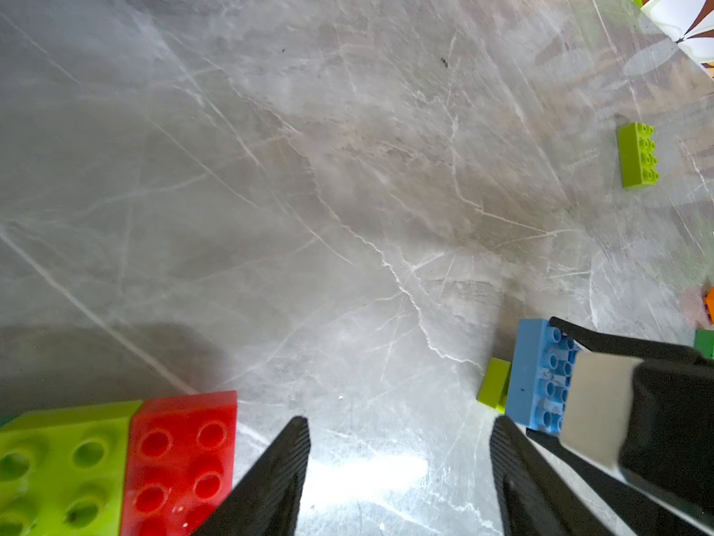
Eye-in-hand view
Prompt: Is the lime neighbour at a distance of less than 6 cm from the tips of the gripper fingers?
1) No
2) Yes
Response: 1)

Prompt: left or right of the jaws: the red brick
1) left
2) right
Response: 1)

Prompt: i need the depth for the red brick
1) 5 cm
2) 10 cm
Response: 2)

